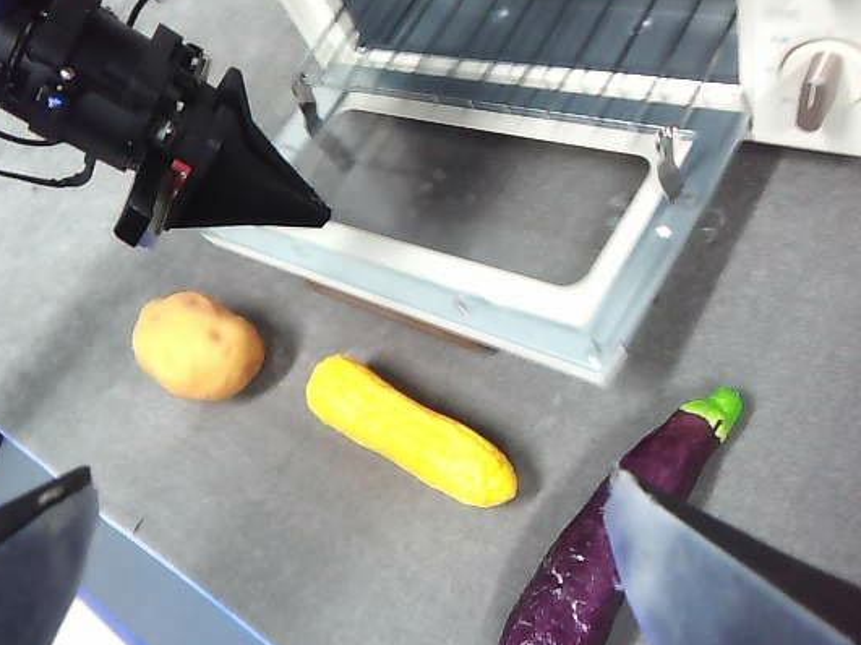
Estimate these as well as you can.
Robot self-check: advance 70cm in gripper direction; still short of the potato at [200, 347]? no
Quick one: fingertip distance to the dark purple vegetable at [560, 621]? Around 19.8cm, I'd say.
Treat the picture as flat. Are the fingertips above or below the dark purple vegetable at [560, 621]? The fingertips appear above the dark purple vegetable at [560, 621] in the picture.
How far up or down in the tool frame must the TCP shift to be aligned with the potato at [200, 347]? Go 8.6cm down.
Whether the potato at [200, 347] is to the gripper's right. no
